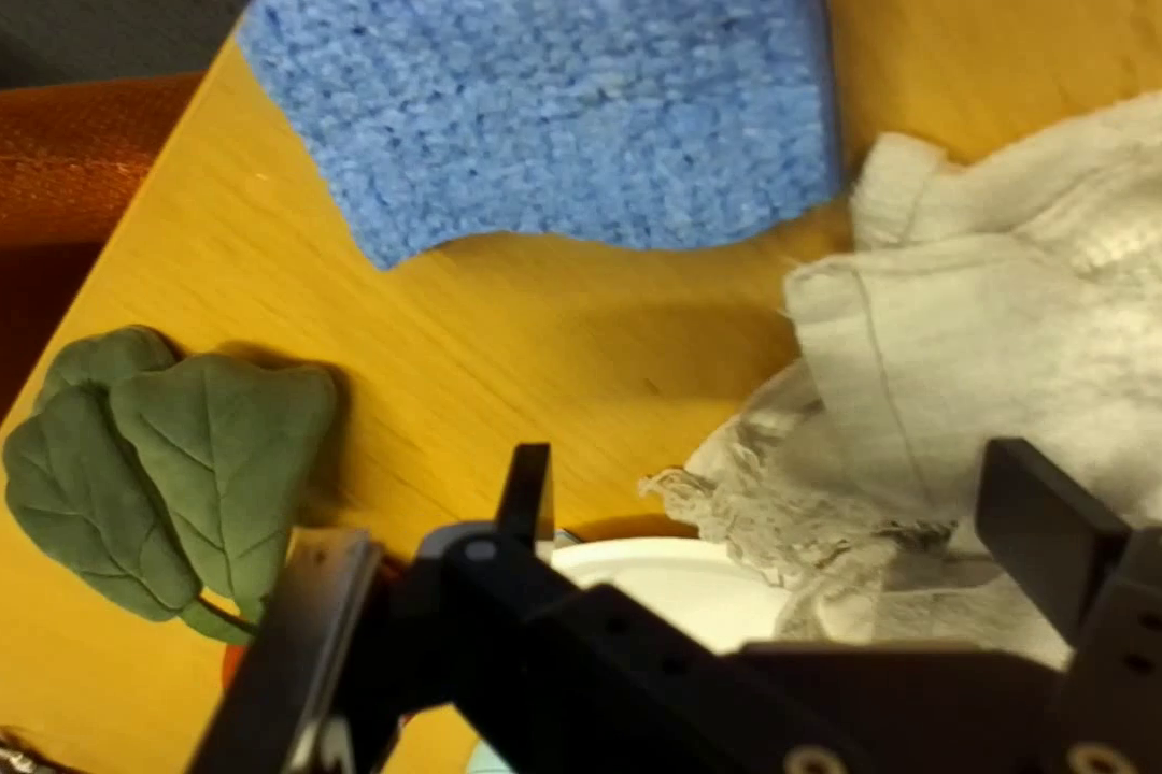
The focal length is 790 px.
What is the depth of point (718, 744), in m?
0.071
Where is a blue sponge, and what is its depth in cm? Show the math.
Location: (577, 117)
Edges: (297, 134), (836, 134)
Size in the image = 836 − 297 = 539 px
Actual size ≈ 11.3 cm
Distance = focal length × actual size / size in the image = 790 × 11.3 / 539 = 16.6 cm
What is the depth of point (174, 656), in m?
0.433
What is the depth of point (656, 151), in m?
0.161
